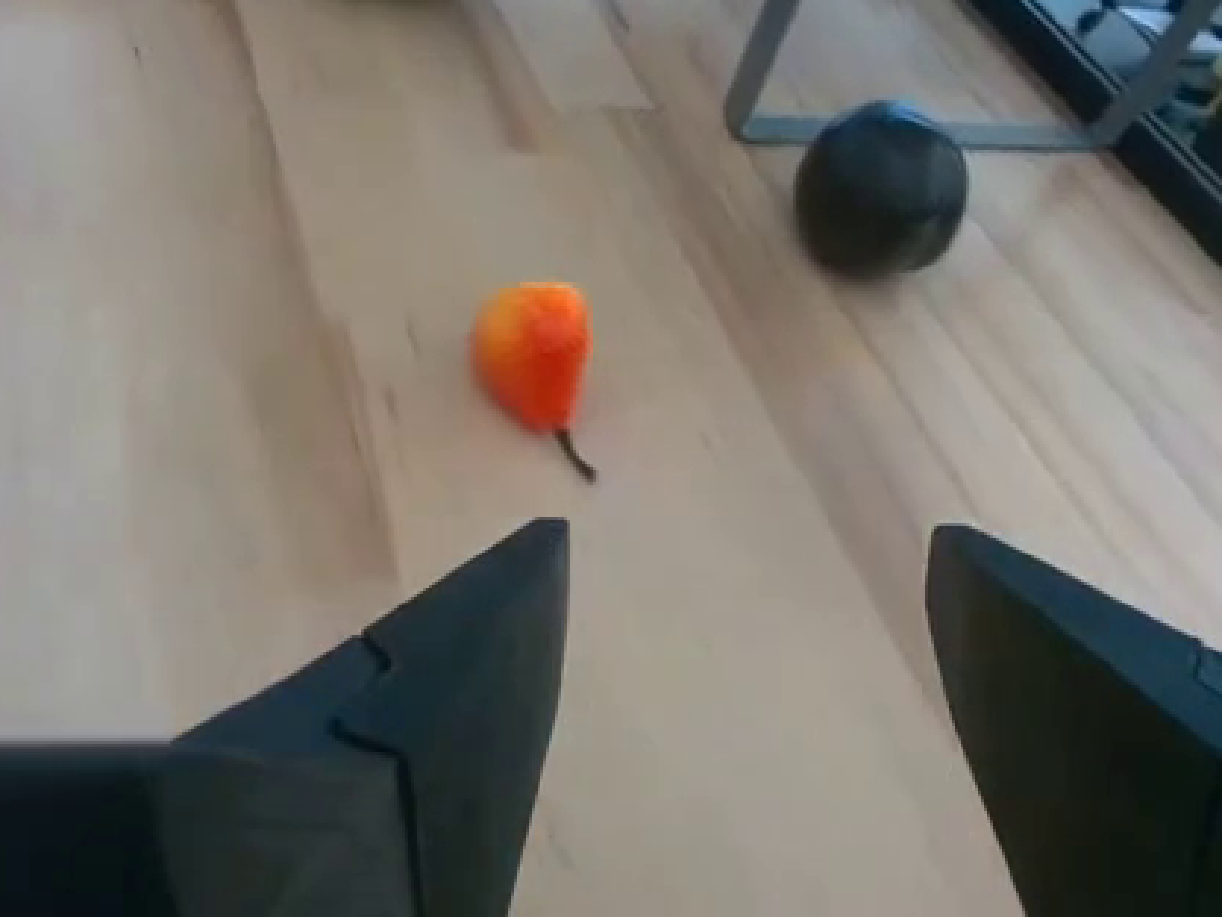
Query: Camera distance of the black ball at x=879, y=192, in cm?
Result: Roughly 29.8 centimeters.
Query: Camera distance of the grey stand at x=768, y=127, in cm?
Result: Roughly 36.0 centimeters.
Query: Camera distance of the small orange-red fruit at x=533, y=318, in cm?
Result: Roughly 22.5 centimeters.
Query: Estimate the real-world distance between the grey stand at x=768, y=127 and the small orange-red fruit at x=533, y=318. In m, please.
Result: Roughly 0.173 meters.
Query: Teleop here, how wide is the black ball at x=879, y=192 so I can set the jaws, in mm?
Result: Roughly 56 millimeters.
